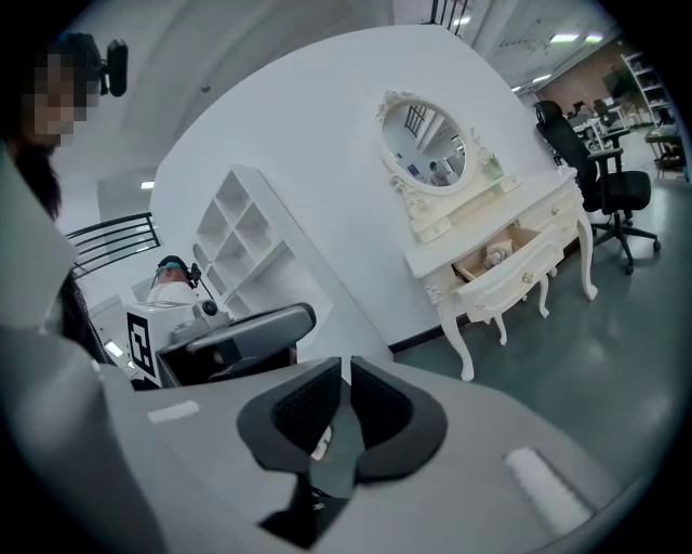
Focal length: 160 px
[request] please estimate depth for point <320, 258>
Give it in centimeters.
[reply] Its depth is about 115 cm.
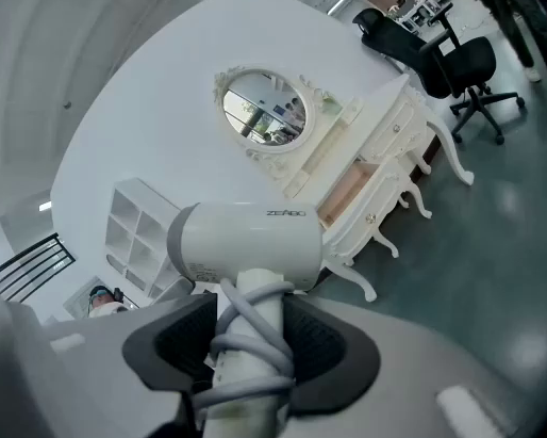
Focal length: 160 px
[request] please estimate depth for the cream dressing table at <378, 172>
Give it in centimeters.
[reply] Its depth is about 46 cm.
